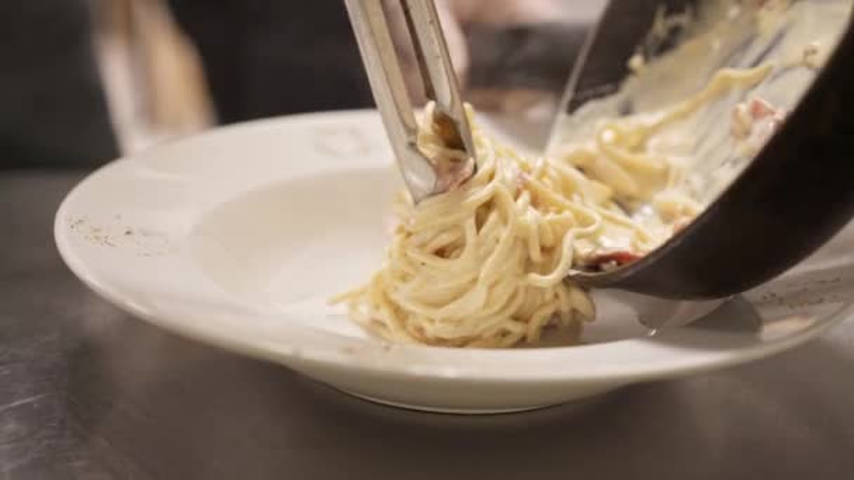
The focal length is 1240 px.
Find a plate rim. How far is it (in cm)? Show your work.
Position in the image: (368, 357)
Opposite edges: (54, 233), (846, 317)
Apparent span = √((846 - 54)² + (317 - 233)²) = 796 px
Real span ≈ 25.9 cm
Depth = focal length · real span / apparent span = 1240 · 25.9 / 796 = 40.3 cm
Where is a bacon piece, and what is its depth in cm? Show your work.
Position in the image: (610, 258)
Opposite edges: (585, 263), (639, 256)
Apparent span = √((639 - 585)² + (263 - 256)²) = 54 px
Real span ≈ 2.1 cm
Depth = focal length · real span / apparent span = 1240 · 2.1 / 54 = 48.2 cm
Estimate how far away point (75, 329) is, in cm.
53.2
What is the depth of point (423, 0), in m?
0.455
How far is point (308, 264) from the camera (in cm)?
59.0
